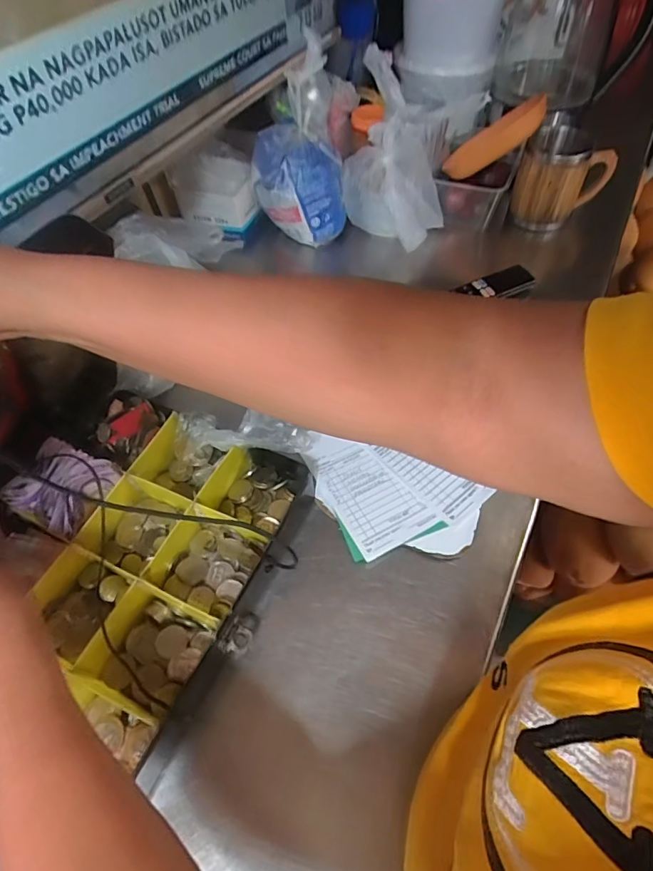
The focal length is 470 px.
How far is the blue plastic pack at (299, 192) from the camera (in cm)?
65.7
